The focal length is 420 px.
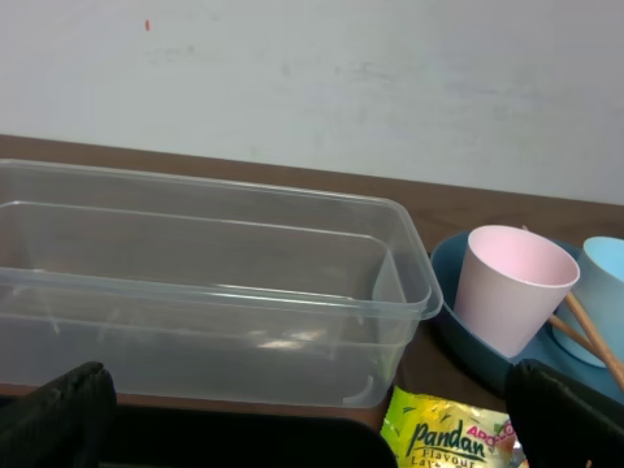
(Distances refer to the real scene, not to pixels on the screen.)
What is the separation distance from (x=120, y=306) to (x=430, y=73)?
0.480 m

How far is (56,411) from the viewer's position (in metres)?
0.075

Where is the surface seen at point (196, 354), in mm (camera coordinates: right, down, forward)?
(-67, 70, 246)

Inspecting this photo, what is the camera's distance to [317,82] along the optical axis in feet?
1.814

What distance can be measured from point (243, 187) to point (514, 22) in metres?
0.420

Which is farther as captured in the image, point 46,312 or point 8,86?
point 8,86

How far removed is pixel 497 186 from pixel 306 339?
492mm

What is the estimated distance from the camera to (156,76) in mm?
552

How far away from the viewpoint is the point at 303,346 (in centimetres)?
24.1

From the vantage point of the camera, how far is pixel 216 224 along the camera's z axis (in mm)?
339

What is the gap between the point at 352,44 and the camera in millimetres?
530

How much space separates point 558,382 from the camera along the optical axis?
80 mm

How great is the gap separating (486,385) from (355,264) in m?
0.133

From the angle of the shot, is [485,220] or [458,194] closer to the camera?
[485,220]

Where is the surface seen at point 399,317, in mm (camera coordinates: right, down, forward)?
(46, 44, 224)

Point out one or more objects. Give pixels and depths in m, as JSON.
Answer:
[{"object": "tub", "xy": [148, 286], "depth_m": 0.216}, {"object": "wrapper", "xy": [454, 436], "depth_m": 0.237}]

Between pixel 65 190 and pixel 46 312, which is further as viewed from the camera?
pixel 65 190

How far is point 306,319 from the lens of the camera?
22.7 centimetres
